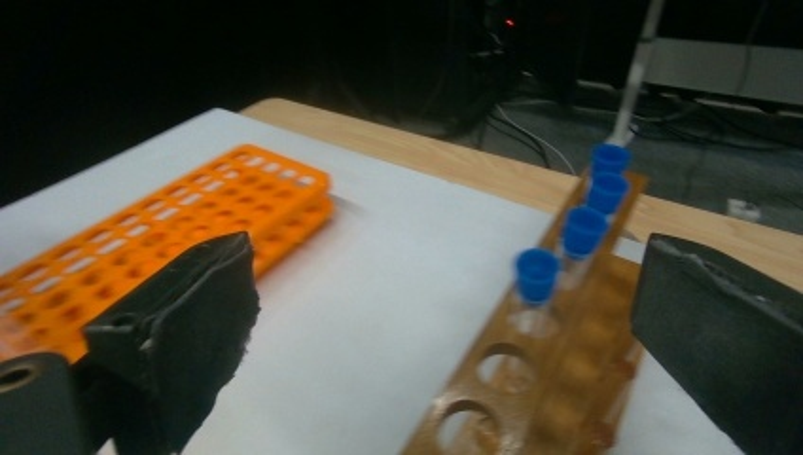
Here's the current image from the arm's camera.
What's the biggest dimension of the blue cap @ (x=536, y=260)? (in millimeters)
21
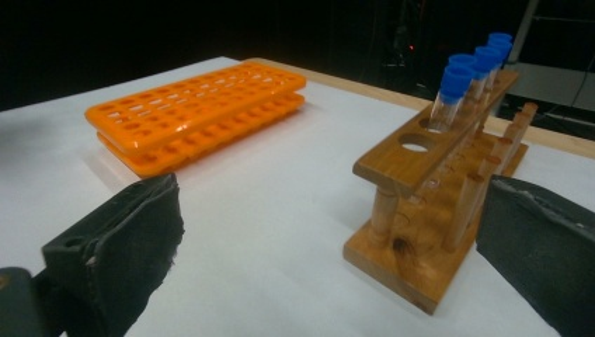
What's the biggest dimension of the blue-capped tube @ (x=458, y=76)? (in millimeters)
41
